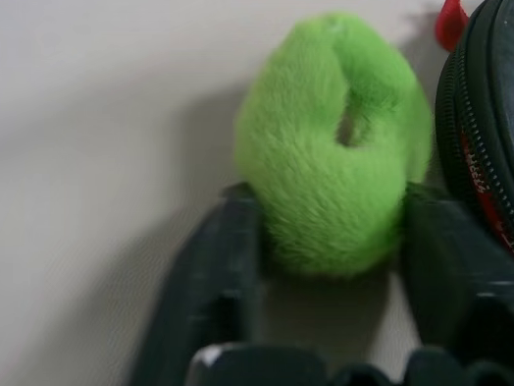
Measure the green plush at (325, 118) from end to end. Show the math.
Real size: about 5.7 cm
Edges: (288, 34), (386, 257)
Size in pixels = sqrt((386 - 288)^2 + (257 - 34)^2) = 244 px
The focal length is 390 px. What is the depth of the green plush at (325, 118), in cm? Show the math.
Depth = focal length * real size / size in pixels = 390 * 5.7 / 244 = 9.1 cm
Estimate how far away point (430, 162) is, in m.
0.111
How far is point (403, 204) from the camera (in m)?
0.085
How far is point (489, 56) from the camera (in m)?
0.102
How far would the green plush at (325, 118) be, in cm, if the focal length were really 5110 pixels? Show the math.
Depth = focal length * real size / size in pixels = 5110 * 5.7 / 244 = 119.4 cm
